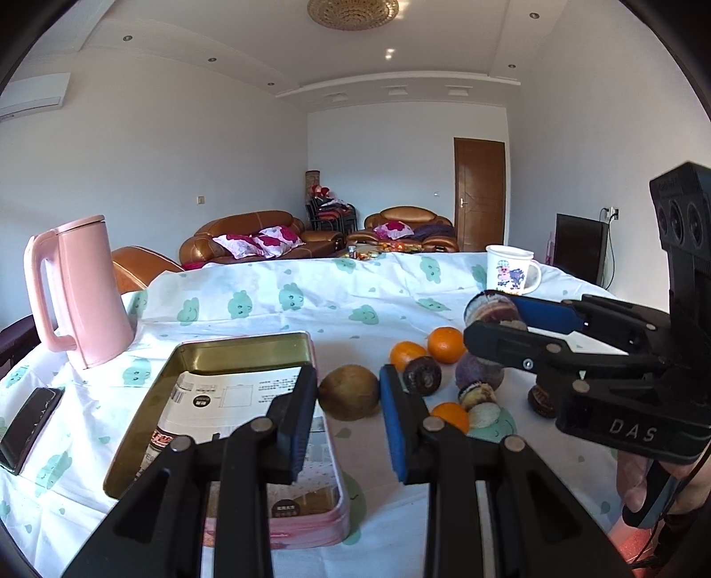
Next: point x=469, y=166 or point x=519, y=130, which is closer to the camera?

Point x=519, y=130.

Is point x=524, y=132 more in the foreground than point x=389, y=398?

No.

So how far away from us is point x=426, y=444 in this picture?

0.07 metres.

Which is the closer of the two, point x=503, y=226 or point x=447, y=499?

Point x=447, y=499.

